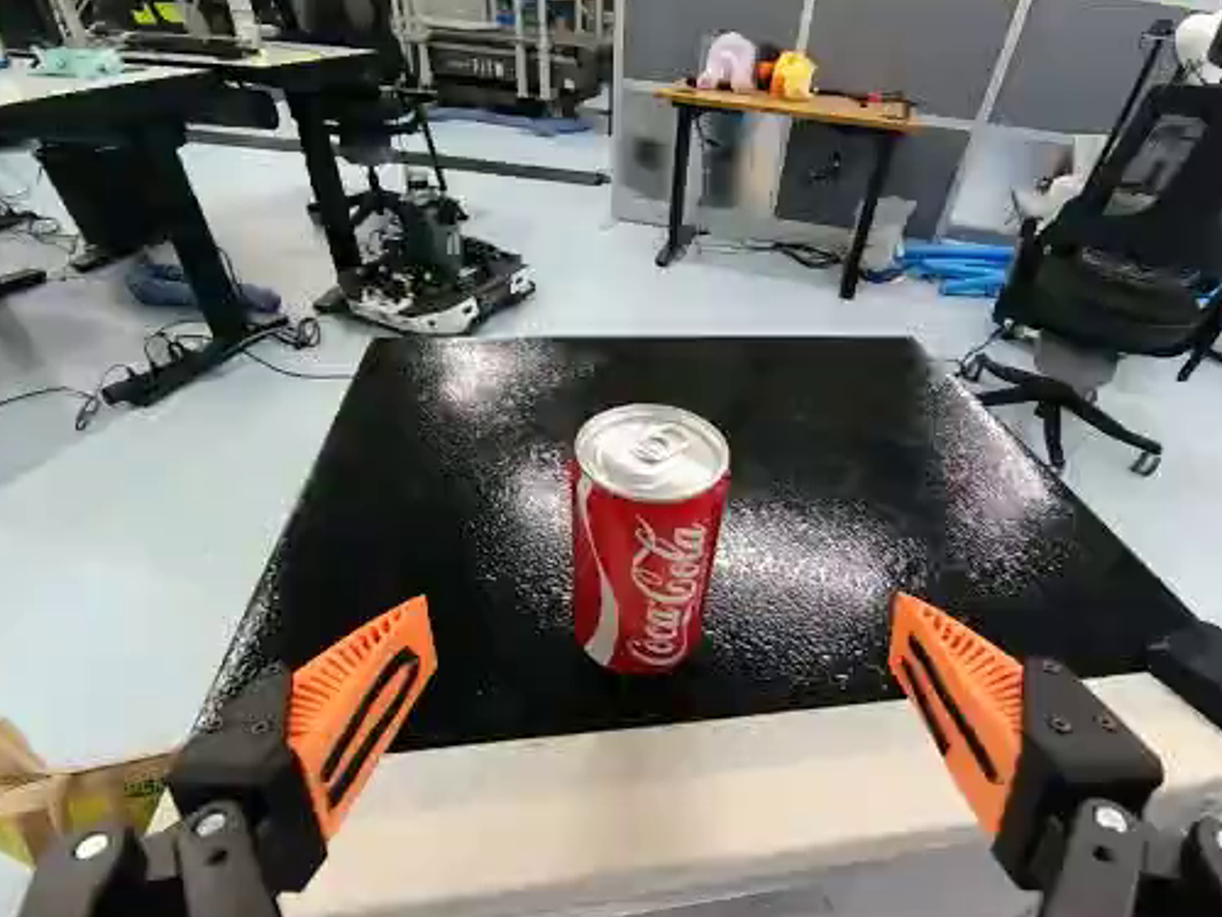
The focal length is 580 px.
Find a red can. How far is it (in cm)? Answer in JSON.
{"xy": [651, 465], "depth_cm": 19.9}
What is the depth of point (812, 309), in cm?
251.2
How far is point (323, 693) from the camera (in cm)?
13.2
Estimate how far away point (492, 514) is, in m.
0.326
